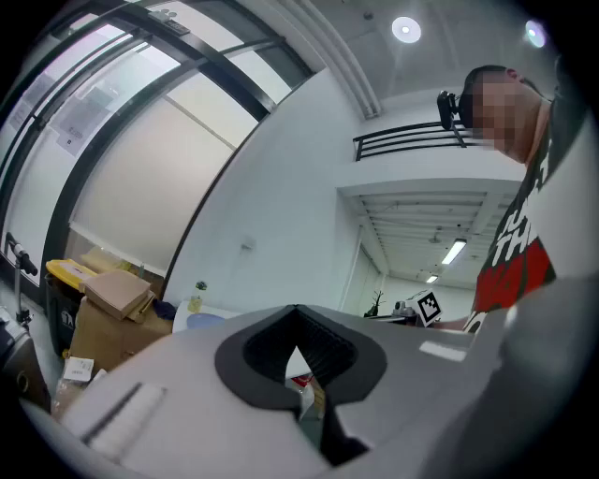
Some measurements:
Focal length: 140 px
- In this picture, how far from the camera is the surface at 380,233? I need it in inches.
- The surface at 380,233 sits about 115.8 inches away.
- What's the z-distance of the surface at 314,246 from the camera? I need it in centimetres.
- That's 154.4 centimetres.
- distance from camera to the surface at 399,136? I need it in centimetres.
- Somewhere near 167.0 centimetres.
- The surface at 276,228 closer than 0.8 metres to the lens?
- No
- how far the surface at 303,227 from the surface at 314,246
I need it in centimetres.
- Roughly 27.4 centimetres.
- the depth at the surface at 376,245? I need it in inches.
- Its depth is about 126.4 inches.
